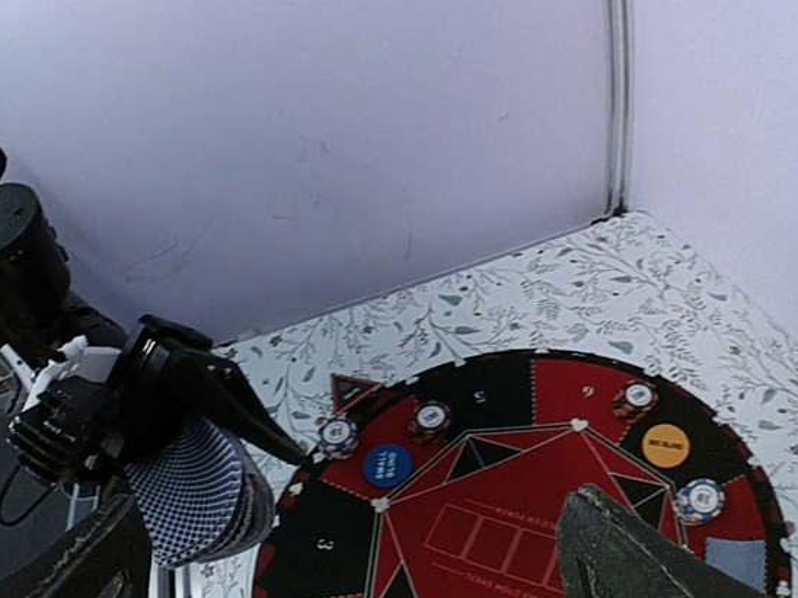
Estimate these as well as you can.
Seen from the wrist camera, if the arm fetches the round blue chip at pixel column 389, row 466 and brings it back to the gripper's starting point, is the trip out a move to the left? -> no
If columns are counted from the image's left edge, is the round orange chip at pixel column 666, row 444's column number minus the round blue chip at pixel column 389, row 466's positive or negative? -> positive
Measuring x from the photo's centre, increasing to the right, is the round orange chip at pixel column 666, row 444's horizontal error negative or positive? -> positive
